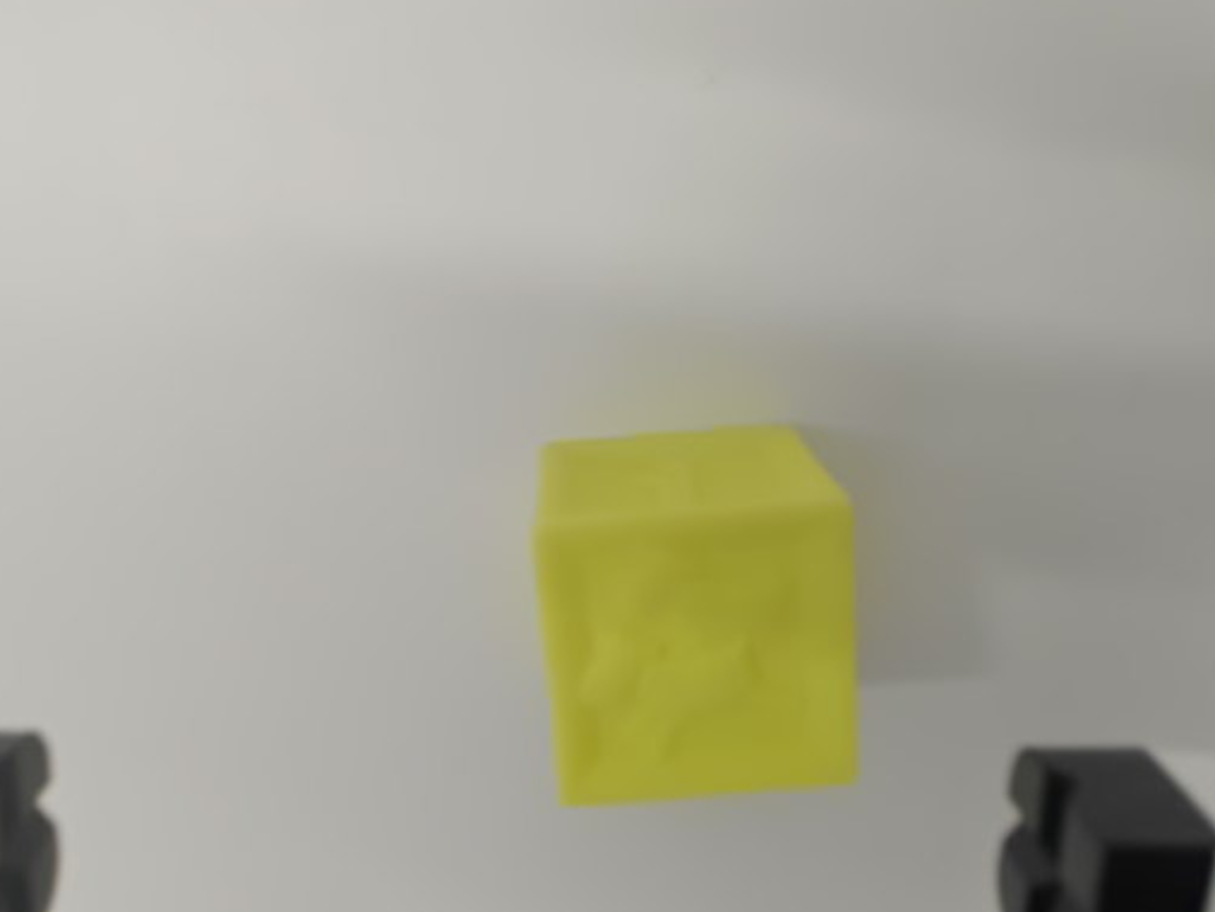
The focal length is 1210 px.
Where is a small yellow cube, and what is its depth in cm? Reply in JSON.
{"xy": [695, 550], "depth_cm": 20.9}
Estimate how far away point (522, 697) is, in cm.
27.0
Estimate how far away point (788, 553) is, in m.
0.210
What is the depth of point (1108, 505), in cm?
25.6
